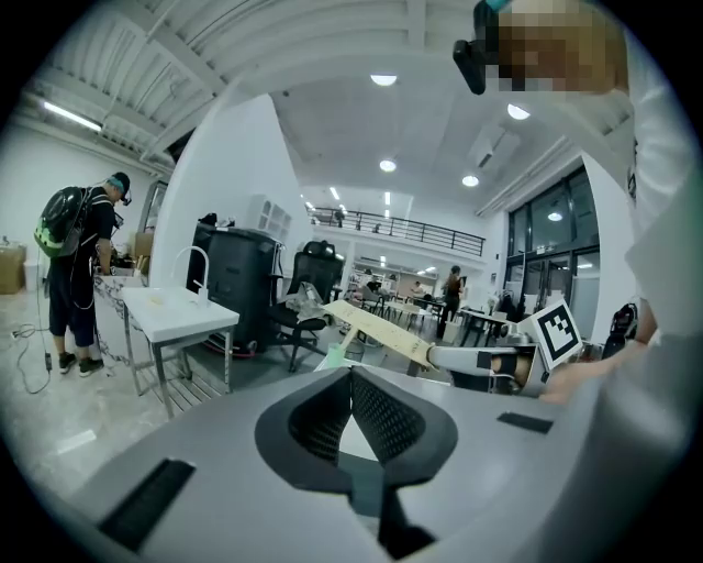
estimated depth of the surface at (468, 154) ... 144.2 inches.
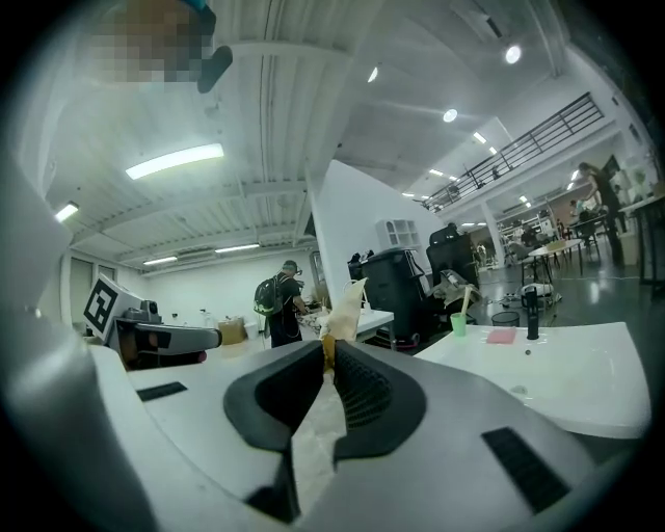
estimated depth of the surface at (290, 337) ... 73.0 inches.
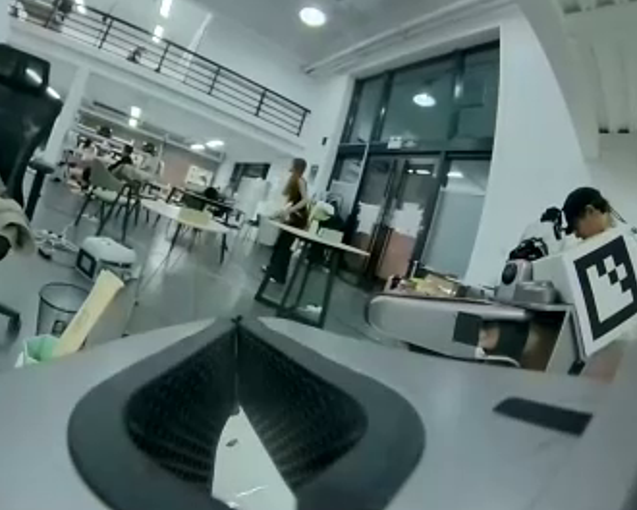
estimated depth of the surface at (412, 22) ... 159.5 inches.
